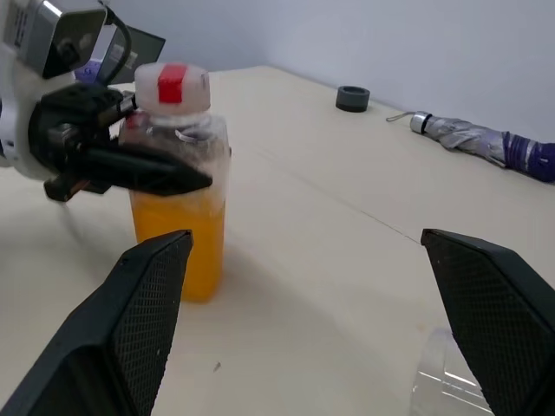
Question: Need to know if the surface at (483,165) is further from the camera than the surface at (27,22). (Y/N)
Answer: Y.

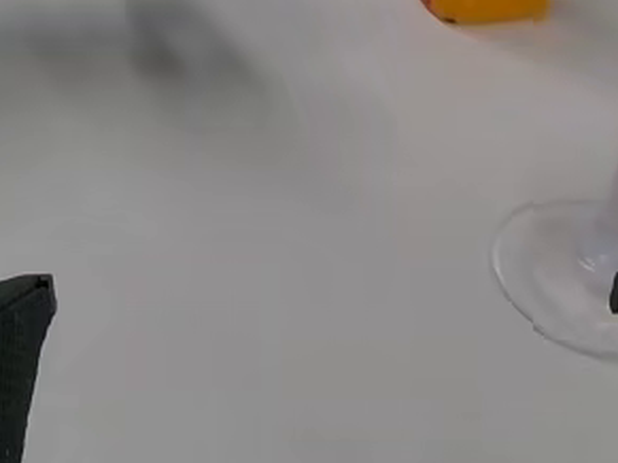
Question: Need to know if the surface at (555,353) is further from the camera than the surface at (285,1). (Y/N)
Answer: N.

